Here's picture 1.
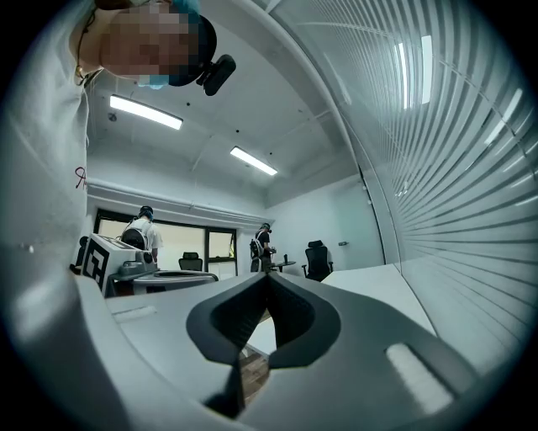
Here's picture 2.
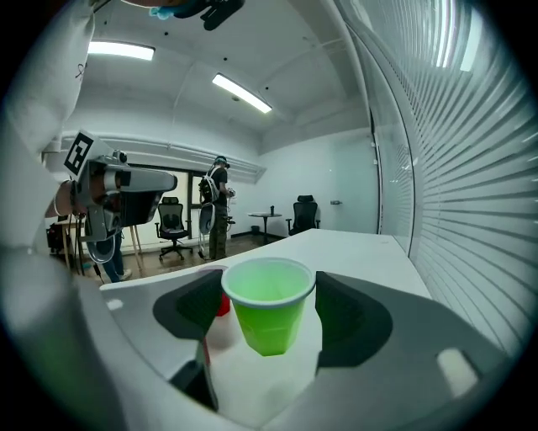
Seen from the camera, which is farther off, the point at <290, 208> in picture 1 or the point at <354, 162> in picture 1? The point at <290, 208> in picture 1
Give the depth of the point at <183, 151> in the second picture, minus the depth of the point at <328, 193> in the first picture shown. -3.4 ft
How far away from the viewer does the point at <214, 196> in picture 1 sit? 11.0 ft
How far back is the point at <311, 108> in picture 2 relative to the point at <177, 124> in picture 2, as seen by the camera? 1.9 ft
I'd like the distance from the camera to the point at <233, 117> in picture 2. 9.9 ft
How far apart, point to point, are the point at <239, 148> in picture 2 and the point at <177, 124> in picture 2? 5.8 ft
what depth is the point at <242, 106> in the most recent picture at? 8.8 ft
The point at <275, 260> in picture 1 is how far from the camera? 13.1 ft
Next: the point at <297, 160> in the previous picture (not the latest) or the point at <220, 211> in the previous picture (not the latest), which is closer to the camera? The point at <220, 211> in the previous picture (not the latest)
